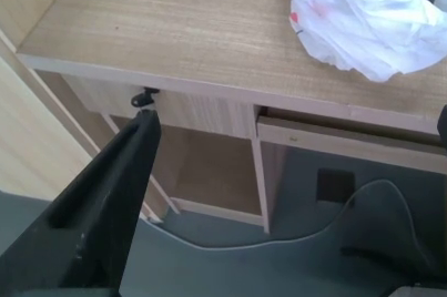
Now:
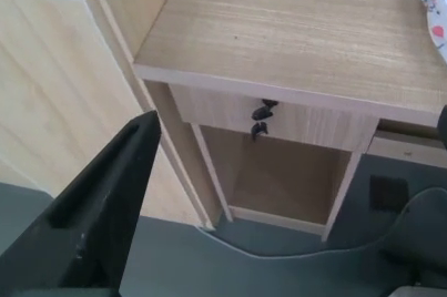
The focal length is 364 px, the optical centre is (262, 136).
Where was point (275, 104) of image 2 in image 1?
[156, 92]
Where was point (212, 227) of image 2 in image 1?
[158, 219]
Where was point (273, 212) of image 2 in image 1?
[213, 203]
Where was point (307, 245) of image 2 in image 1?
[251, 236]
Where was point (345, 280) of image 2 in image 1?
[286, 270]
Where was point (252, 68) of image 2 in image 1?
[125, 56]
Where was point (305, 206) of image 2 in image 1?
[245, 197]
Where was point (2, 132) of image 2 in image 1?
out of view
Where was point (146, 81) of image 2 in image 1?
[39, 71]
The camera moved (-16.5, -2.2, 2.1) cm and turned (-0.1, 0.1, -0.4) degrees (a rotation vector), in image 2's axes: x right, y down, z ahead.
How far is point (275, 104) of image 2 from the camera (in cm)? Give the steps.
In image 1: (156, 92)
Lens distortion: small
With the camera's turn undone = (156, 92) rotated by (0.1, -0.1, 0.4) degrees = (156, 91)
Disparity in x = 156 − 275 = -119 px
Pixels from centre = 156 − 262 = -106 px
Depth = (focal length × move right − pixels from centre × move ahead) ÷ disparity = (364 × (-16.5) − (-106) × 2.1) ÷ (-119) = (-6006 − (-222.6)) ÷ (-119) = -5783.4 ÷ (-119) = 48.6 cm
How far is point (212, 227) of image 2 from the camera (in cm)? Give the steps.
In image 1: (158, 219)
Lens distortion: small
With the camera's turn undone = (158, 219) rotated by (0.1, -0.1, 0.4) degrees = (157, 218)
Disparity in x = 157 − 212 = -55 px
Pixels from centre = 157 − 262 = -105 px
Depth = (focal length × move right − pixels from centre × move ahead) ÷ disparity = (364 × (-16.5) − (-105) × 2.1) ÷ (-55) = (-6006 − (-220.5)) ÷ (-55) = -5785.5 ÷ (-55) = 105.2 cm
